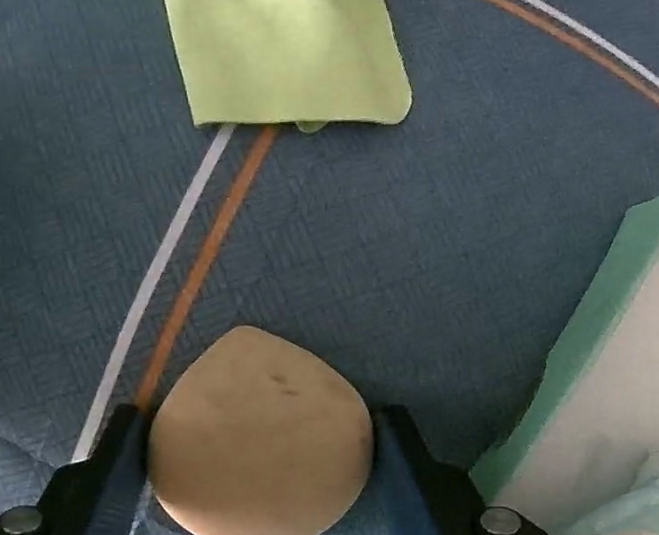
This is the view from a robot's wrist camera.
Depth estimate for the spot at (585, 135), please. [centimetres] 14.1 cm.
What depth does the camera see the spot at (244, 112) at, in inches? 4.8 in.
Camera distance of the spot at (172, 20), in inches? 5.0 in.
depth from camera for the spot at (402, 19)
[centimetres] 13.8 cm.
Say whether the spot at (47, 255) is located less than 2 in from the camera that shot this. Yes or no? No.
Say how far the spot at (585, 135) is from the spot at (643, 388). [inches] 2.9 in.
